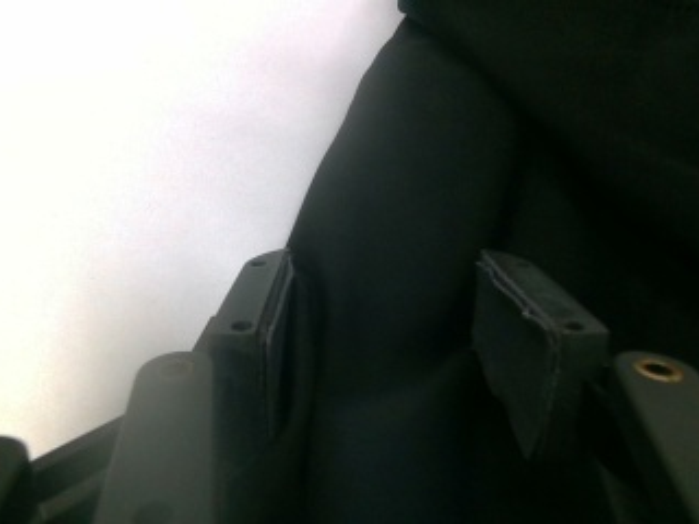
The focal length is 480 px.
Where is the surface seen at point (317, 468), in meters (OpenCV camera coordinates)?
(-0.006, 0.040, 0.092)

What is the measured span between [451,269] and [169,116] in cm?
8.8

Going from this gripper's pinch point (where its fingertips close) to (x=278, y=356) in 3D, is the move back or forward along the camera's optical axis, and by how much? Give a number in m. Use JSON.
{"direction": "back", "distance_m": 0.032}

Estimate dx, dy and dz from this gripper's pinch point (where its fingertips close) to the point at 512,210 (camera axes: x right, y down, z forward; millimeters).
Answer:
(33, -19, 5)

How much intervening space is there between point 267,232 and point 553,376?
6.7 centimetres

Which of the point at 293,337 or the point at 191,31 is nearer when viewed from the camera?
the point at 293,337

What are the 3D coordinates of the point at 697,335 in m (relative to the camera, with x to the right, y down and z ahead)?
(0.074, 0.016, 0.101)

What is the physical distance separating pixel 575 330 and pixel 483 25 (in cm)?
8.6

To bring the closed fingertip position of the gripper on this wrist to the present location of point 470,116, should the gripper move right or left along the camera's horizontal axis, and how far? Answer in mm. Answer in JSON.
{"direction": "right", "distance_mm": 23}

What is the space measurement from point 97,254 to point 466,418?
91 mm

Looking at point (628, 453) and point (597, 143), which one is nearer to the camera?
point (628, 453)

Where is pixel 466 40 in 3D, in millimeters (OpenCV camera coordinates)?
(29, -56, 120)

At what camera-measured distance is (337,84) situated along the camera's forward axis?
136 mm

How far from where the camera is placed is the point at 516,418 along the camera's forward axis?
0.08 metres

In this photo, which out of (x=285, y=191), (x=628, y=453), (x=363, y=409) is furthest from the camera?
(x=285, y=191)

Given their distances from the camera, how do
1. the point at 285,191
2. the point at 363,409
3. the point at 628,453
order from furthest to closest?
the point at 285,191, the point at 363,409, the point at 628,453

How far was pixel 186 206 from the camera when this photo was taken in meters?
0.12

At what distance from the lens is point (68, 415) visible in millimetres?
97

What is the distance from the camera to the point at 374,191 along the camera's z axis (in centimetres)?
10.5

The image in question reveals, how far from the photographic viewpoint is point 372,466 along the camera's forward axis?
8.9 cm

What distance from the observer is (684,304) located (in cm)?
10.4

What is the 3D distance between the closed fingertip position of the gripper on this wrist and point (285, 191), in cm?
3.3

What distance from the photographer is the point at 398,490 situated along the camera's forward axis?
8.8cm

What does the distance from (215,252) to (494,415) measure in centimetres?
7.2

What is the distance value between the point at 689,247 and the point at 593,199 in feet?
0.07

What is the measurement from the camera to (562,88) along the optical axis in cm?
11.9
